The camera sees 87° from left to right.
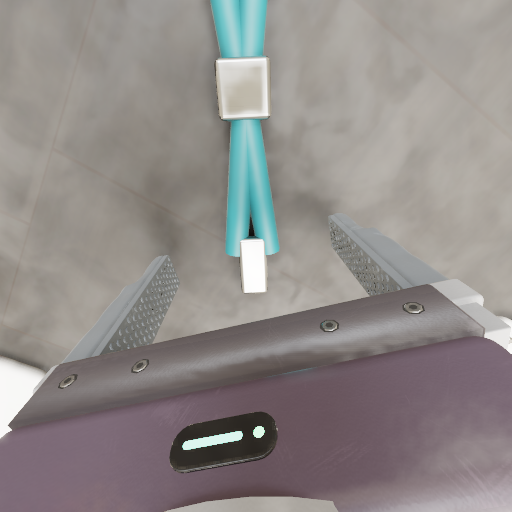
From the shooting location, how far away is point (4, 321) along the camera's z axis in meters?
0.22

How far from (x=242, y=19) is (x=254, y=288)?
0.16m

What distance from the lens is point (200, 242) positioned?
0.656 ft

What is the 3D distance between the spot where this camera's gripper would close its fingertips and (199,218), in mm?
44

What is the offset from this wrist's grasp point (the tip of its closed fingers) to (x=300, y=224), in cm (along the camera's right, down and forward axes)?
(3.6, -2.0, 1.1)

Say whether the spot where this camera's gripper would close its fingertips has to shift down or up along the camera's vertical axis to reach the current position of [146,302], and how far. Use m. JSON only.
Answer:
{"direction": "down", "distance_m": 0.028}

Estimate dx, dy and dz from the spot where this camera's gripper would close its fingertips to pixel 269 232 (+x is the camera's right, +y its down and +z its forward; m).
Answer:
(0.013, -0.013, -0.004)

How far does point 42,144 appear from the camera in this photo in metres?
0.17

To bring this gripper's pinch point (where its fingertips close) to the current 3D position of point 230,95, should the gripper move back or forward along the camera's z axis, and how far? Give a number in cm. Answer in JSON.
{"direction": "back", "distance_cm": 4.0}

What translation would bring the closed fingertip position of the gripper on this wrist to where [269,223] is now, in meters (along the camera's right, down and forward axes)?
(0.013, -0.018, -0.006)

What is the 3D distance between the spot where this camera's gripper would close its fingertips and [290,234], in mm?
35

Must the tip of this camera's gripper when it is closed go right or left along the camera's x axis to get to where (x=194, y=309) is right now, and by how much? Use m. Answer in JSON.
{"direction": "left", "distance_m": 0.048}

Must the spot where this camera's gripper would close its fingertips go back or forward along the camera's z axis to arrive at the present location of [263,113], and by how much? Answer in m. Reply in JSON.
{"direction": "back", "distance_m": 0.036}

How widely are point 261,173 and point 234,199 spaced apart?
24 millimetres

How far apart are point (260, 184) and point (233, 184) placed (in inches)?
0.67

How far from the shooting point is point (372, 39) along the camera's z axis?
153 millimetres

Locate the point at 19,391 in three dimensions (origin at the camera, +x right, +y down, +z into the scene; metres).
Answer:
(-0.209, 0.120, 0.236)

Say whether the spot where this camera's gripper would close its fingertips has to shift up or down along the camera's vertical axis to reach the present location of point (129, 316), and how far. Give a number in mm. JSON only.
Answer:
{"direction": "down", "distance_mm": 31}

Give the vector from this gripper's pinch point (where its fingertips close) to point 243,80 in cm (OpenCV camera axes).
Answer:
(-0.3, -9.0, -4.3)

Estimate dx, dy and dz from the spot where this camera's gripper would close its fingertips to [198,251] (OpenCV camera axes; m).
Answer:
(-0.040, 0.000, 0.017)
